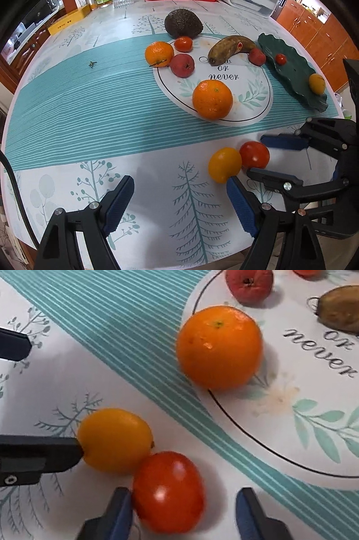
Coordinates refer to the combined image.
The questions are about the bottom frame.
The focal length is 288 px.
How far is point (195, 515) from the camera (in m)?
0.114
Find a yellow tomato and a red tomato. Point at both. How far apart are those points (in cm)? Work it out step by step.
Yellow tomato: at (115, 440), depth ≈ 12.5 cm
Red tomato: at (169, 491), depth ≈ 11.3 cm
Difference across the image ≈ 3.1 cm
Depth difference = 12.5 − 11.3 = 1.2 cm
Distance = √(difference across the image² + depth difference²) = √(3.1² + 1.2²) = 3.3 cm
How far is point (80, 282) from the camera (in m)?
0.213
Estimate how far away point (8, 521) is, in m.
0.139
